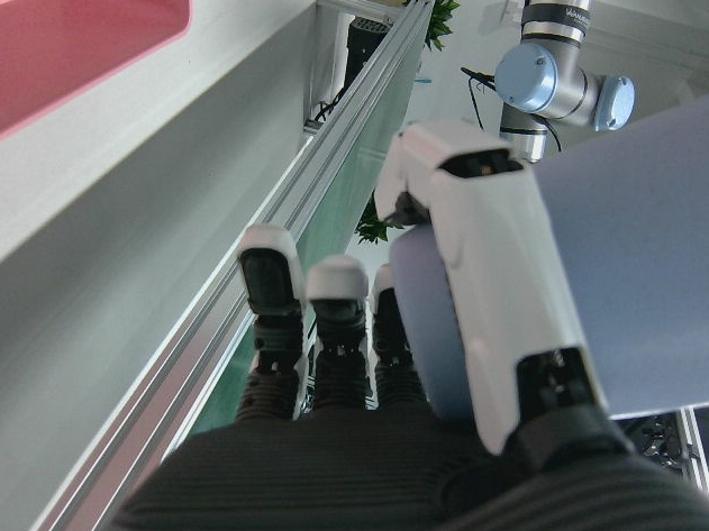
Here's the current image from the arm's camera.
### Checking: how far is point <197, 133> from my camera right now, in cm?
66.9

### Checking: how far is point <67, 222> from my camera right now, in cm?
47.4

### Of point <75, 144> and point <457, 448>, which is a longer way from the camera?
point <75, 144>

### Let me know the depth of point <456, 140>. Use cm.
9.7

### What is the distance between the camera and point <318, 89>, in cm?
116.8

